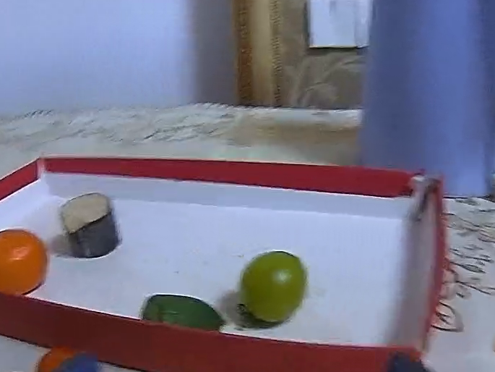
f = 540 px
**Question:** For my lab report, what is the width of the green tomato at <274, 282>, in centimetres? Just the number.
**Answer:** 3.2

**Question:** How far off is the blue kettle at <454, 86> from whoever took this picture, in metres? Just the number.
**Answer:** 0.381

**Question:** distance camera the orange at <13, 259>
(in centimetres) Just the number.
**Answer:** 29.2

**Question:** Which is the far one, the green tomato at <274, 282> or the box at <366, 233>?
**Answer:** box

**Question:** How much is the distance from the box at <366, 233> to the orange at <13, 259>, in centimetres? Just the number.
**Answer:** 22.1

